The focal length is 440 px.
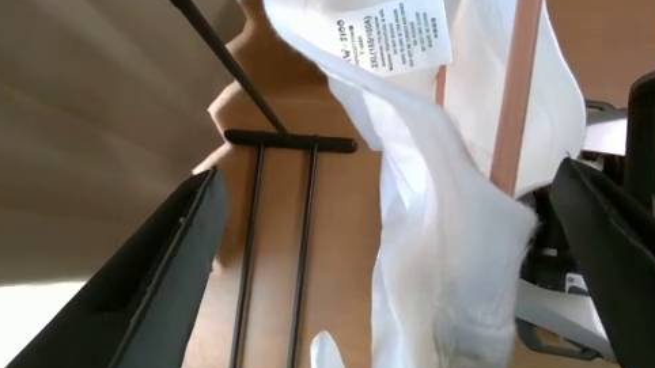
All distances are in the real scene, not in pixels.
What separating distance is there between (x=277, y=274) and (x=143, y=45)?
686 millimetres

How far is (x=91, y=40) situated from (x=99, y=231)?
355 millimetres

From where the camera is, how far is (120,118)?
92.4cm

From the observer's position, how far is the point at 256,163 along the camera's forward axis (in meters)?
1.35

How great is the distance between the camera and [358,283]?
123.3 cm

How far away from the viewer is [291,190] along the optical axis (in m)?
1.32

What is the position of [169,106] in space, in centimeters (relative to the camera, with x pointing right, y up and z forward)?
(-38.1, 18.7, 109.9)

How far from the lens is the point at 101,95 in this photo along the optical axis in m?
0.86

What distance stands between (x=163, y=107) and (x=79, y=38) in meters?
0.30

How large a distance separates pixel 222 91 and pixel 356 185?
497 millimetres

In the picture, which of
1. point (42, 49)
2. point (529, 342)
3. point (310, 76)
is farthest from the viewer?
point (310, 76)

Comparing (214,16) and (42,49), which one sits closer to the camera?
(42,49)

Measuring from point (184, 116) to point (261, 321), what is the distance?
604 mm

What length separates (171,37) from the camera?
1059mm

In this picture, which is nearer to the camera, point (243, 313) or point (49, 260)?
point (49, 260)

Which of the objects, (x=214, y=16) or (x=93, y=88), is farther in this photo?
(x=214, y=16)

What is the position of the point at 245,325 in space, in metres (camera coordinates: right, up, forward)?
(-0.234, -0.407, 1.269)

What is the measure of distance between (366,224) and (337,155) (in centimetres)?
22.4

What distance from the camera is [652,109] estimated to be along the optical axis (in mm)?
449

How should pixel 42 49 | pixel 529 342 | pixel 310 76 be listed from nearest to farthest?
pixel 42 49
pixel 529 342
pixel 310 76

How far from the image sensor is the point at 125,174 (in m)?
0.95

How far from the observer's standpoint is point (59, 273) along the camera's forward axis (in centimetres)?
76.3

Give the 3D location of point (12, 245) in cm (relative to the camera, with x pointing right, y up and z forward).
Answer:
(-45.9, -9.0, 66.8)
